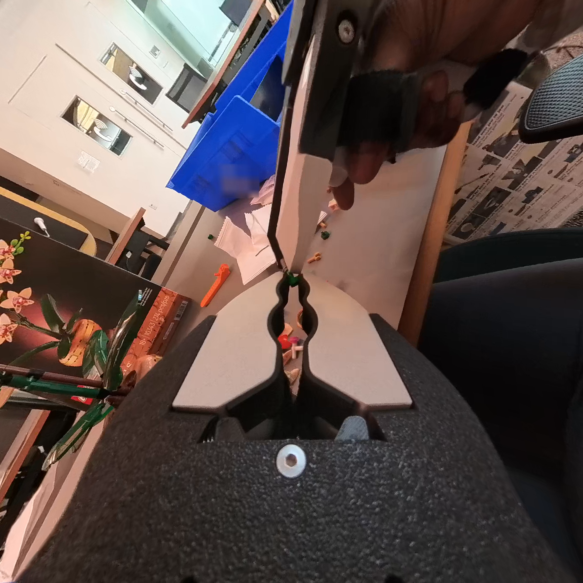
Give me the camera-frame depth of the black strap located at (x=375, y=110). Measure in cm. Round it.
That's 9 cm.
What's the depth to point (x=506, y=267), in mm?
The camera is 324 mm from point (x=506, y=267).
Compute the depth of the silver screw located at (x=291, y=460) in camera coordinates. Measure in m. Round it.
Depth: 0.05 m.
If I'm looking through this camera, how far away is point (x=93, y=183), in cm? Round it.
Approximately 381 cm.
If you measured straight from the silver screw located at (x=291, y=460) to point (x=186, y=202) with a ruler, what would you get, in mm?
Straight line: 5367 mm.
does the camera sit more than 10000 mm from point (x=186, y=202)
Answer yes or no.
no
